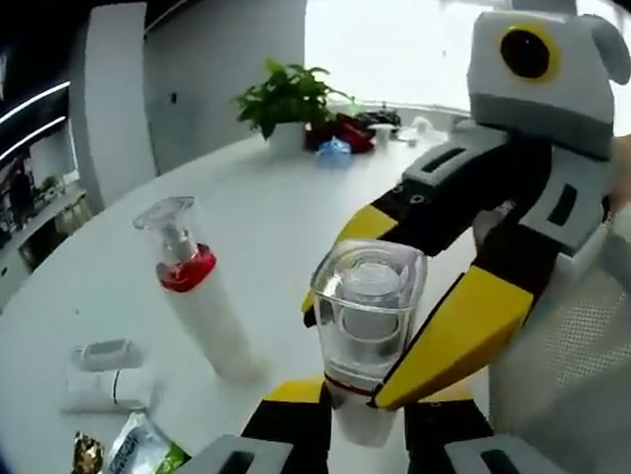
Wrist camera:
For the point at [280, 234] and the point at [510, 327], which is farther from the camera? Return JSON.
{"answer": "point at [280, 234]"}
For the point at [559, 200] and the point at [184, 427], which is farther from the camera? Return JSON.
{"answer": "point at [184, 427]"}
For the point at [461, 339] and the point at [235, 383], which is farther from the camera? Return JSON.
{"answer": "point at [235, 383]"}
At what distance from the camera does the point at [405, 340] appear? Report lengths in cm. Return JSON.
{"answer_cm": 6.9}
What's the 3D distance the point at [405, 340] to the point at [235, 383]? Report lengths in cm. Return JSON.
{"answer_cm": 20.6}
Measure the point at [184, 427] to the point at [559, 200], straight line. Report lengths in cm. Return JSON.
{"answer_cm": 29.7}
